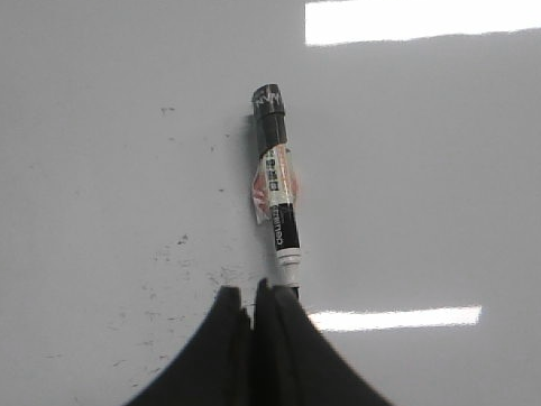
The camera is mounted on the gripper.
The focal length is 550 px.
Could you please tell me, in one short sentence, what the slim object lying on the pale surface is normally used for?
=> It is normally used for writing or drawing.
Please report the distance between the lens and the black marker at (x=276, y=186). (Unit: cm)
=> 33.7
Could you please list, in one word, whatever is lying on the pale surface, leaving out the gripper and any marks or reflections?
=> Marker
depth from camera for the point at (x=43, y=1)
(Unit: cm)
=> 39.8
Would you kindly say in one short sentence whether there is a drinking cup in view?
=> No, there is no drinking cup in view.
